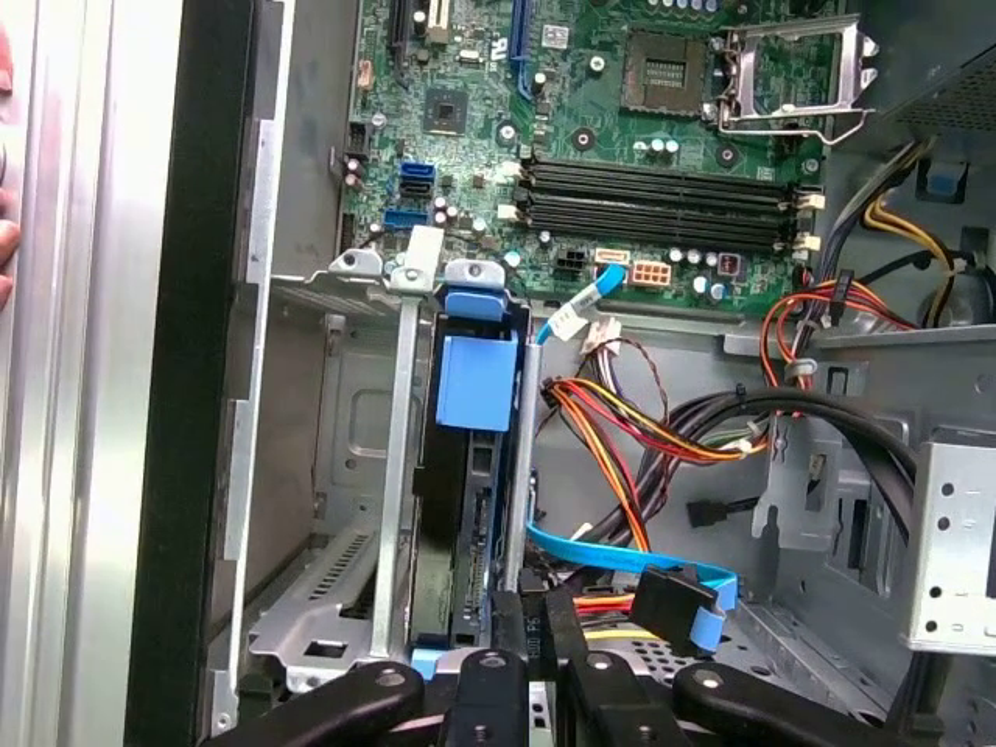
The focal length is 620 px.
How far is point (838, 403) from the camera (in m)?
0.254
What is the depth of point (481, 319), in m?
0.182
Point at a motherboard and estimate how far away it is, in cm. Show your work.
Position in the image: (545, 131)
Edges: (348, 132), (822, 160)
Span in pixels = sqrt((822 - 348)**2 + (160 - 132)**2) = 475 px
Physical span ~ 24.6 cm
Distance from the camera = focal length * physical span / span in pixels = 620 * 24.6 / 475 = 32.1 cm
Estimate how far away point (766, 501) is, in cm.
28.2
